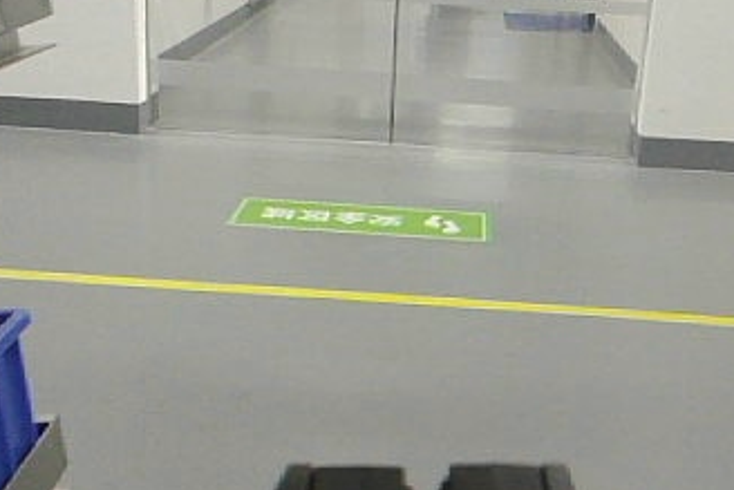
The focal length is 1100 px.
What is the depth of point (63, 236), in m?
3.036
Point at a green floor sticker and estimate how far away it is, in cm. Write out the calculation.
Position in the image: (374, 220)
Opposite edges: (238, 211), (489, 227)
Size in pixels = √((489 - 238)² + (227 - 211)²) = 252 px
Physical size ≈ 75.4 cm
Distance from the camera = focal length × physical size / size in pixels = 1100 × 75.4 / 252 = 329.1 cm
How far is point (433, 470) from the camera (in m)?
1.949
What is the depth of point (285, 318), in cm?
255.9
